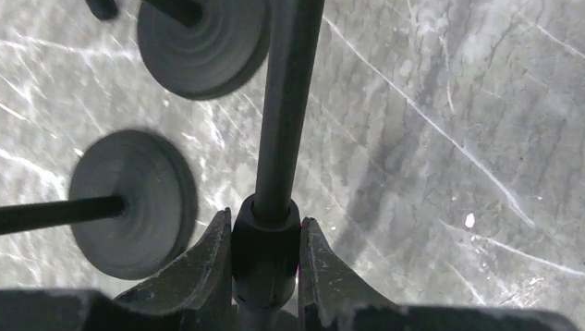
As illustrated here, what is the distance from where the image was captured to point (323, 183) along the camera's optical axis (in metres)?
0.262

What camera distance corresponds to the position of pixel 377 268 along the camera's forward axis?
249mm

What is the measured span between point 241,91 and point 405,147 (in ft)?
0.391

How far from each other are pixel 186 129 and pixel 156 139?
23 mm

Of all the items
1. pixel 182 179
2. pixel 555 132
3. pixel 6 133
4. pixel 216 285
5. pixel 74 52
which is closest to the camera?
pixel 216 285

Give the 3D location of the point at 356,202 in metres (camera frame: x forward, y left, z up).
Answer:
(0.254, -0.041, -0.023)

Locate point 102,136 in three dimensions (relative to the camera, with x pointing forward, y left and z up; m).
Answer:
(0.327, 0.157, 0.024)

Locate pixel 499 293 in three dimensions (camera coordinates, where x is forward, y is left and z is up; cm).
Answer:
(22.5, -11.8, -7.3)

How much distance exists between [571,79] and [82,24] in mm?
357

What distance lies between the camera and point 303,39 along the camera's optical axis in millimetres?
92

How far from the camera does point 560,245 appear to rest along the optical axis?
21.6 centimetres

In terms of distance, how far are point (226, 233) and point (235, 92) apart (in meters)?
0.182

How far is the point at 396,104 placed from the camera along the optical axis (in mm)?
247

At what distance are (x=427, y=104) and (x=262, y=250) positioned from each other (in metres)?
0.173

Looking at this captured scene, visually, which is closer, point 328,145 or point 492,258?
point 492,258

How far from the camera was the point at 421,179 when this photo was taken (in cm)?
24.1

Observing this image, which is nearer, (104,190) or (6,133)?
(104,190)

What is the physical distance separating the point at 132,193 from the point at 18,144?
0.154 m

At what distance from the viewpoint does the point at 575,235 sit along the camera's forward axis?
8.39 inches

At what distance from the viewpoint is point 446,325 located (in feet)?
0.107

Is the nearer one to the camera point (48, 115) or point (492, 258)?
point (492, 258)

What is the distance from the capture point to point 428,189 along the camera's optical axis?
24.0 cm

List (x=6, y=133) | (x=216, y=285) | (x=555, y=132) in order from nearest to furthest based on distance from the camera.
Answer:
(x=216, y=285), (x=555, y=132), (x=6, y=133)
